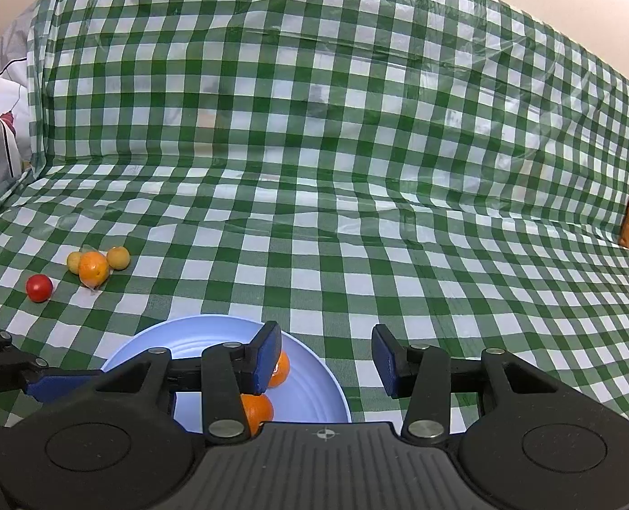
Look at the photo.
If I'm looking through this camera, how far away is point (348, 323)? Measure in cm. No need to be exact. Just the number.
34

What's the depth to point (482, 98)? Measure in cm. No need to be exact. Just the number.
52

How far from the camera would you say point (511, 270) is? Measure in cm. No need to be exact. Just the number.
46

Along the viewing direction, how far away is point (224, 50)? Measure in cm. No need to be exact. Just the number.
46

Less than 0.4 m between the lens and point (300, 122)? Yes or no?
No

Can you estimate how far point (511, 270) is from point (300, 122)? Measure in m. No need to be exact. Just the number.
0.42

